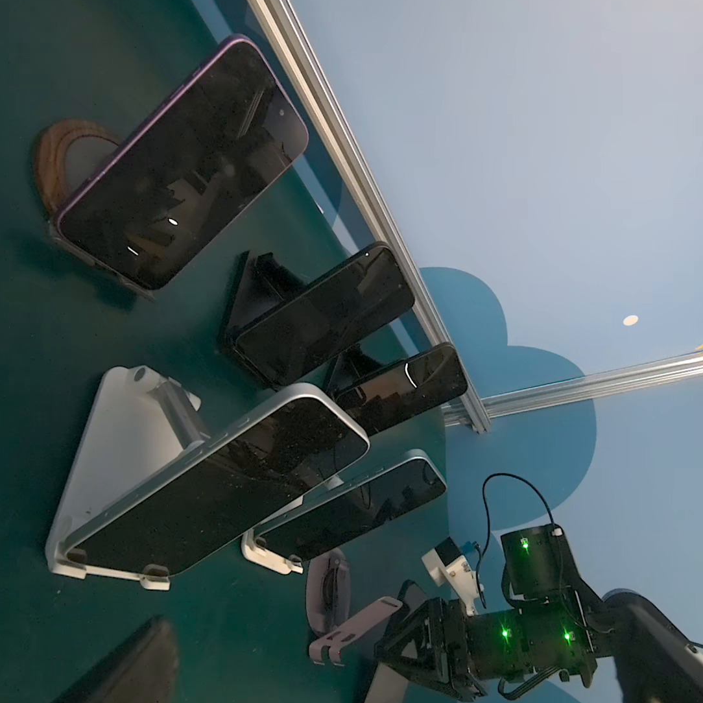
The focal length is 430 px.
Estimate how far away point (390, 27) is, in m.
0.433
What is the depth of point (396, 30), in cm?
43.5
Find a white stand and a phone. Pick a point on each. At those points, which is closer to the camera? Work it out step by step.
White stand: at (146, 423), depth ≈ 26.5 cm
Phone: at (224, 137), depth ≈ 24.1 cm
Compare the depths: 24.1 < 26.5
Closer to the camera: phone
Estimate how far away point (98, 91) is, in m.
0.288
